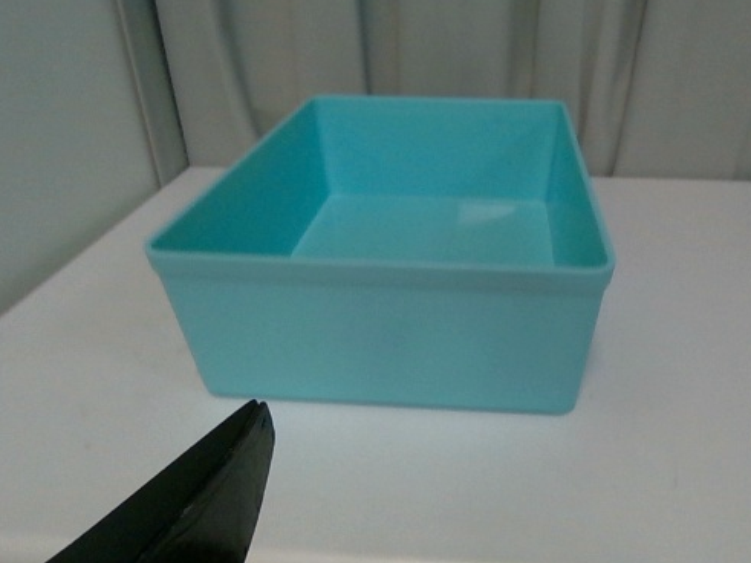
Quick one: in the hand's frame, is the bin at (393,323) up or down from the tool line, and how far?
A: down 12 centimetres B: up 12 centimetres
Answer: A: down 12 centimetres
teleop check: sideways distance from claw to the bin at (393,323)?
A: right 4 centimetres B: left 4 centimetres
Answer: B: left 4 centimetres
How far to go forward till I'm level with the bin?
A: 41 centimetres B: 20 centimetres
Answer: B: 20 centimetres
